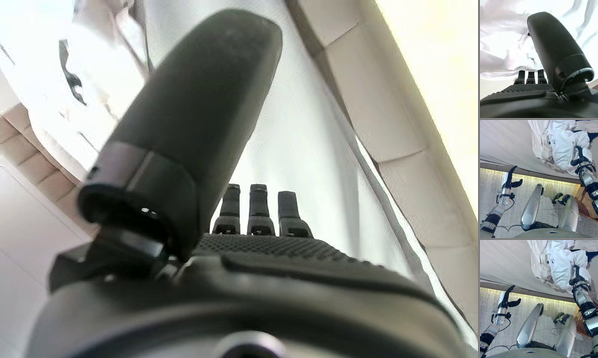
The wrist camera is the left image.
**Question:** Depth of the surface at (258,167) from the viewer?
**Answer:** The range from the camera to the surface at (258,167) is 44.1 cm.

